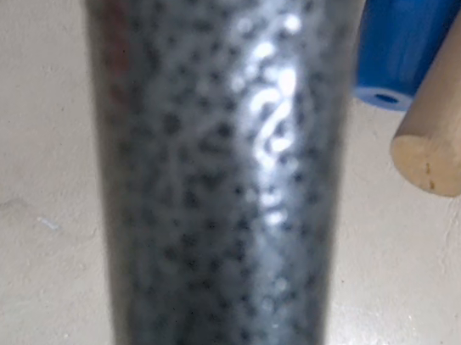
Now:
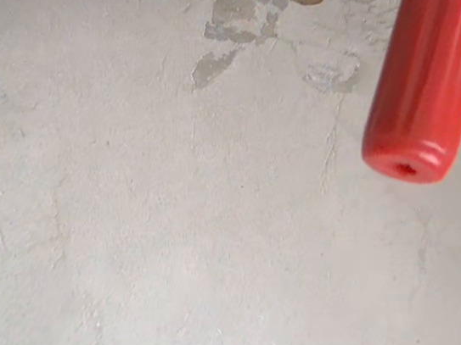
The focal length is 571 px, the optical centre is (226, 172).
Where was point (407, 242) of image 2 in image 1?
out of view
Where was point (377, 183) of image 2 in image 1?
out of view
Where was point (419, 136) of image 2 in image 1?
moved
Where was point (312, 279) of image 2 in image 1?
out of view
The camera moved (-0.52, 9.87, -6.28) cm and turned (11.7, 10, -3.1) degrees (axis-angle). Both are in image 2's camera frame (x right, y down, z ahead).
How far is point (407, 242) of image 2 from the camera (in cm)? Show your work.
In image 1: out of view, so can't triangulate
Estimated depth ≈ 37.4 cm
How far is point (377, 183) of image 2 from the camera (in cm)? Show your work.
In image 1: out of view, so can't triangulate
Estimated depth ≈ 36.8 cm
